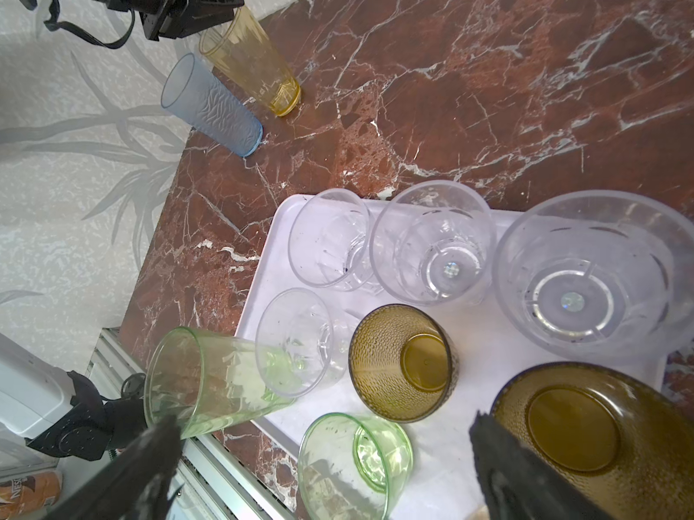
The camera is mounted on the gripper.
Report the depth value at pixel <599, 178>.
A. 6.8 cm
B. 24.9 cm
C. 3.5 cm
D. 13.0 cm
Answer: B
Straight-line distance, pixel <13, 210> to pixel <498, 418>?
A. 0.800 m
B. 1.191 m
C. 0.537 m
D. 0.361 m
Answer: A
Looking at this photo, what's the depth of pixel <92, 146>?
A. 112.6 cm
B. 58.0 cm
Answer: B
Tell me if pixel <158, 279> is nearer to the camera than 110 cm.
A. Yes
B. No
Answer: A
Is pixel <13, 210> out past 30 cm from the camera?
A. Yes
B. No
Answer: A
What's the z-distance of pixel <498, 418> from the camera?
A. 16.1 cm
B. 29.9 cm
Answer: A
